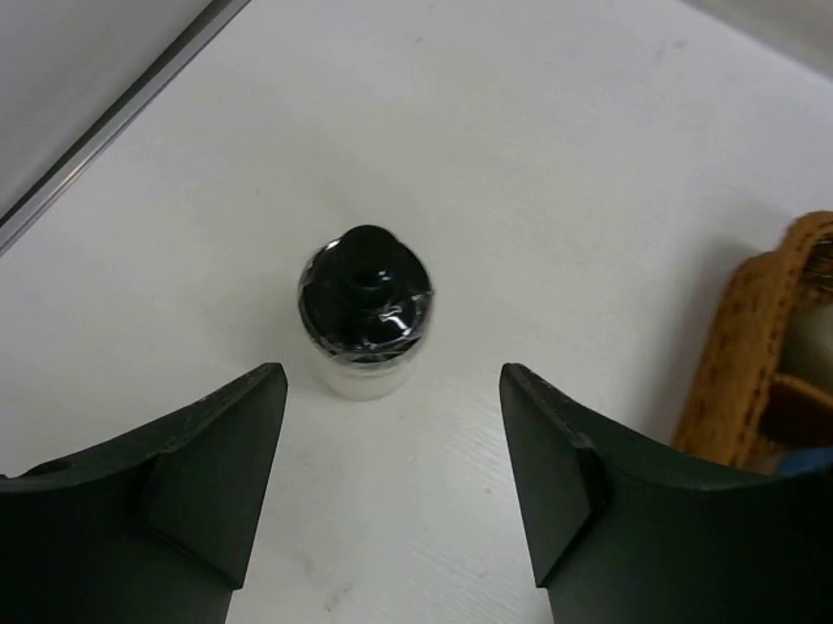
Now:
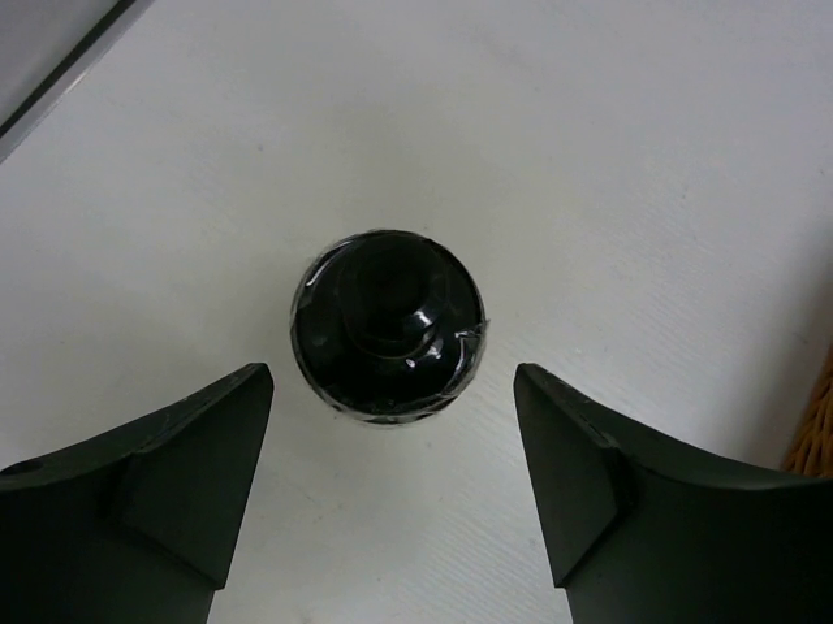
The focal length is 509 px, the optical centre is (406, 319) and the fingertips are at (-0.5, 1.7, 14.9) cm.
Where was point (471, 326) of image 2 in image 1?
[422, 292]
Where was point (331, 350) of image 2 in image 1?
[328, 311]
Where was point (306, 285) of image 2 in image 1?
[308, 268]
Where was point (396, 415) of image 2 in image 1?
[374, 353]
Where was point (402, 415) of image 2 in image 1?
[379, 353]
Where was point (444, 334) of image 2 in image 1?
[404, 299]
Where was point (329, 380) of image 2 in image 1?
[328, 331]
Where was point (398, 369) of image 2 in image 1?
[375, 320]
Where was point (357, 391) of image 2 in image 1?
[346, 337]
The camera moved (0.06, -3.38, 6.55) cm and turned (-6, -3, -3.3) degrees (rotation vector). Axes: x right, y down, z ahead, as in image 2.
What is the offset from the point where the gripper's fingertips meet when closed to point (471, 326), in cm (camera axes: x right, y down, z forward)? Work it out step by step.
In image 1: (422, 292)
Lens distortion: small
Without the rotation = (422, 292) rotated by (6, 3, 3.3) degrees = (452, 240)
Shift in y = 240 - 326 = -86 px
Pixels from centre = 240 - 319 = -79 px
Depth = (focal length * move down - pixels from centre * move ahead) / shift = (509 * (-3.38) - (-79) * 6.55) / (-86) = (-1720.42 - (-517.45)) / (-86) = -1202.97 / (-86) = 14.0 cm
Right of the camera = (x - centre x) * depth / focal length = (471 - 406) * 14.0 / 509 = 1.8 cm
Down from the camera = (y - centre y) * depth / focal length = (326 - 319) * 14.0 / 509 = 0.2 cm
From the fingertips = (right, down, depth) - fingertips = (1.8, 0.2, 14.0) - (-0.5, 1.7, 14.9) = (2.3, -1.5, -0.9) cm
Is that point where the fingertips would close? maybe
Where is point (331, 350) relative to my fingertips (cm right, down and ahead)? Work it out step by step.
In image 1: (328, 311)
Lens distortion: small
Without the rotation = (328, 311) rotated by (6, 3, 3.3) degrees = (357, 254)
Shift in y = 254 - 350 = -96 px
Pixels from centre = 254 - 319 = -65 px
Depth = (focal length * move down - pixels from centre * move ahead) / shift = (509 * (-3.38) - (-65) * 6.55) / (-96) = (-1720.42 - (-425.75)) / (-96) = -1294.67 / (-96) = 13.5 cm
Right of the camera = (x - centre x) * depth / focal length = (331 - 406) * 13.5 / 509 = -2.0 cm
Down from the camera = (y - centre y) * depth / focal length = (350 - 319) * 13.5 / 509 = 0.8 cm
From the fingertips = (right, down, depth) - fingertips = (-2.0, 0.8, 13.5) - (-0.5, 1.7, 14.9) = (-1.5, -0.9, -1.4) cm
Is that point where the fingertips would close? maybe
